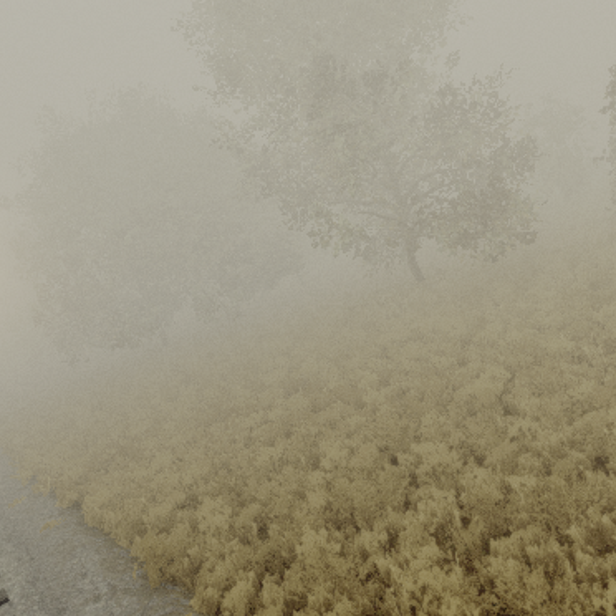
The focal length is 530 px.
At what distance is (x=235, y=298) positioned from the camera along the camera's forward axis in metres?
34.3

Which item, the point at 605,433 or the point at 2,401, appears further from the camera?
the point at 2,401

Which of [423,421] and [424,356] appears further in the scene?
[424,356]

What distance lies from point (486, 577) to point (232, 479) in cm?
551

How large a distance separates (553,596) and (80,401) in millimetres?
27851

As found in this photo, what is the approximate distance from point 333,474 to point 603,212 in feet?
73.1

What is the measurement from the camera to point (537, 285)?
16059 mm

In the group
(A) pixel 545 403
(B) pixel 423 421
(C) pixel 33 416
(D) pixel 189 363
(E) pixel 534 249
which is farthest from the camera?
(C) pixel 33 416

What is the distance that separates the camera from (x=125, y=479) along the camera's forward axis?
13.6 metres

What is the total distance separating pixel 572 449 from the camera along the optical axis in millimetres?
7934

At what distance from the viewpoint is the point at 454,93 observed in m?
18.9

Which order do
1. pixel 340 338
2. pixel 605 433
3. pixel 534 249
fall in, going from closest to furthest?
pixel 605 433
pixel 340 338
pixel 534 249

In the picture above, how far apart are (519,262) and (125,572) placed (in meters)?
18.9

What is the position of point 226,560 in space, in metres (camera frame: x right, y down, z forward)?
(-1.20, 3.64, 8.01)

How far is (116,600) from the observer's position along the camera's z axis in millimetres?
7776

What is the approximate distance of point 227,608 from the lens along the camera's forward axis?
7065mm

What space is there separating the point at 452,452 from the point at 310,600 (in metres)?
2.96

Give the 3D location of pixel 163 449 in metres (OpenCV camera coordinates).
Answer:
(-3.86, 3.70, 14.38)

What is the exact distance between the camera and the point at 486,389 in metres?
9.56

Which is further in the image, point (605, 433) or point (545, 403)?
point (545, 403)
